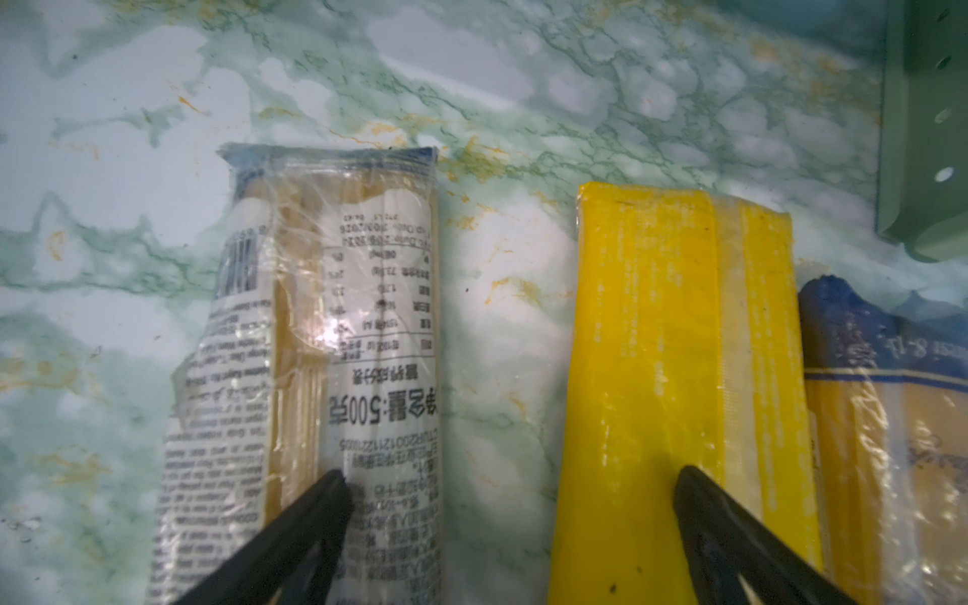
[request] From the camera's view, if the gripper moved a little rightward, would the space between it and the white-label pack get larger or smaller? Format: JSON
[reply] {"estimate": "larger"}
[request] To grab the white-label pack, should the gripper head left or right in the camera's view? Format: JSON
[reply] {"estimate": "left"}
